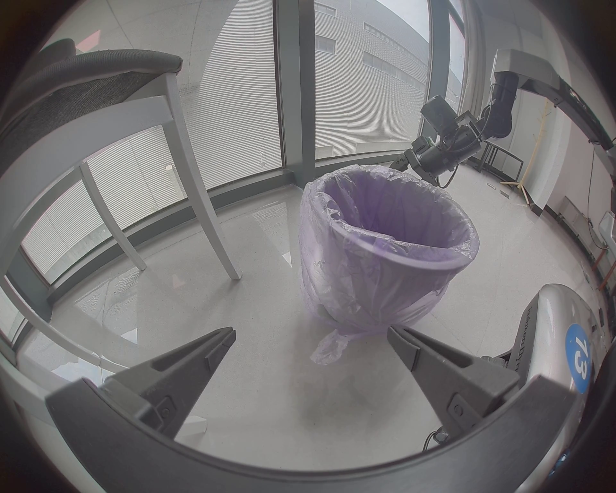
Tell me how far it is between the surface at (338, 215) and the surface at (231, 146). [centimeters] 63.5 cm
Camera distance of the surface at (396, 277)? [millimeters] 128 mm
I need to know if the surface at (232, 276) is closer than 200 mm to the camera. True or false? false
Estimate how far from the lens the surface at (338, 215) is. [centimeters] 16.9 cm
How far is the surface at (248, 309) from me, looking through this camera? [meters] 0.330 m
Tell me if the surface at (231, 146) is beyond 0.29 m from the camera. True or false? true
